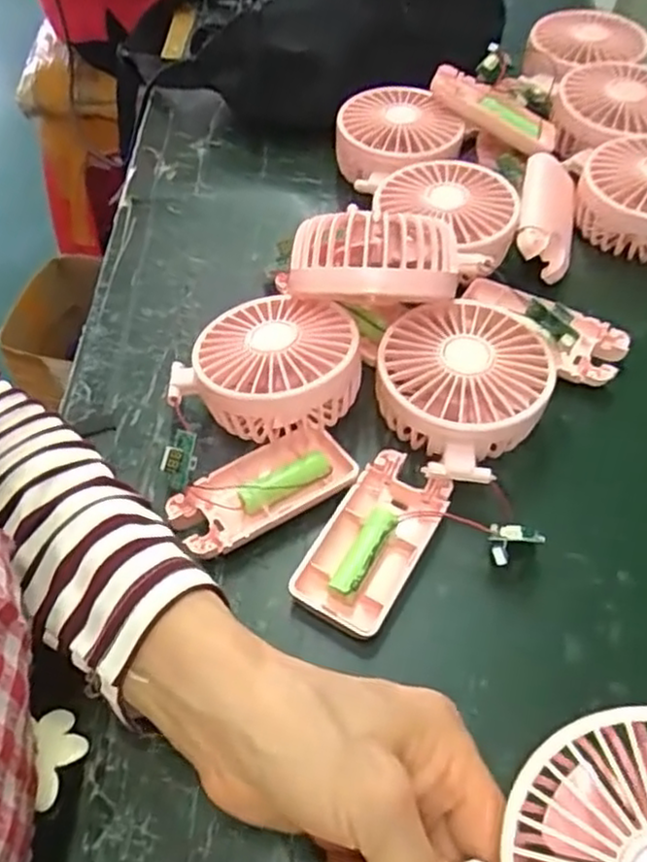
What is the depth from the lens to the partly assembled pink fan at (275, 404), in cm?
36.6
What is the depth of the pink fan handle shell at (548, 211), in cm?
45.1
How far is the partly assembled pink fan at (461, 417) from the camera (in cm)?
35.4
